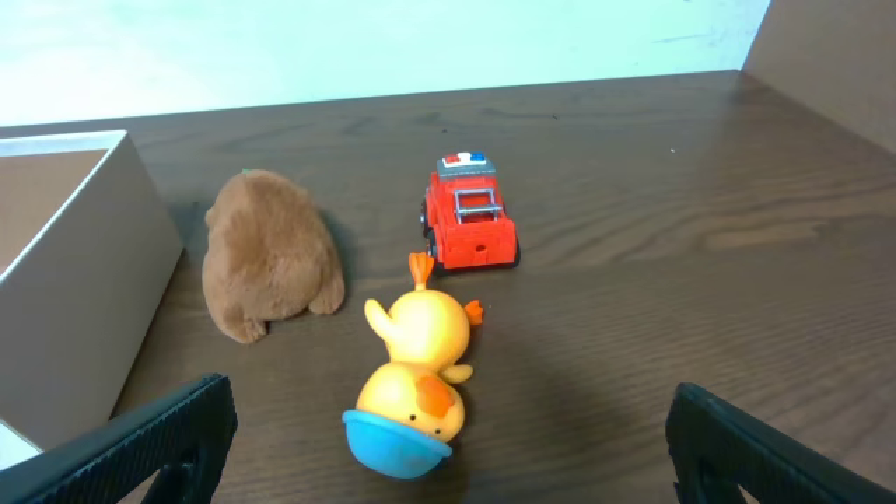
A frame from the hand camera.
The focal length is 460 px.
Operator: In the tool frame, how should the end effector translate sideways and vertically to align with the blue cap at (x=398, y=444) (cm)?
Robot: left 2.1 centimeters / down 9.2 centimeters
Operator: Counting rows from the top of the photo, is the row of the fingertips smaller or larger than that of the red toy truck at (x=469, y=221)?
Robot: larger
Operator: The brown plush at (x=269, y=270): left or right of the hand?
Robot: left
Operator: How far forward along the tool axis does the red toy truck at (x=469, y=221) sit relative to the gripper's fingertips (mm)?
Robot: approx. 213 millimeters
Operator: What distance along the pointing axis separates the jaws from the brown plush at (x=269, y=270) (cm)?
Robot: approx. 17.4 centimeters
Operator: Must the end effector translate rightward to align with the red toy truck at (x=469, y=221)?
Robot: yes
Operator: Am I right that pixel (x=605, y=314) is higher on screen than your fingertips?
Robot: yes
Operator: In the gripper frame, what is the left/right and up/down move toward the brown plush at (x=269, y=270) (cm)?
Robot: left 10.8 centimeters / down 5.5 centimeters
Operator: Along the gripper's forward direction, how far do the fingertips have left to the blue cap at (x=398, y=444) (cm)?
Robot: approx. 7.6 centimeters
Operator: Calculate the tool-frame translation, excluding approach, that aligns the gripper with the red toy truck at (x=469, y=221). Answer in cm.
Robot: right 1.6 centimeters / down 3.8 centimeters
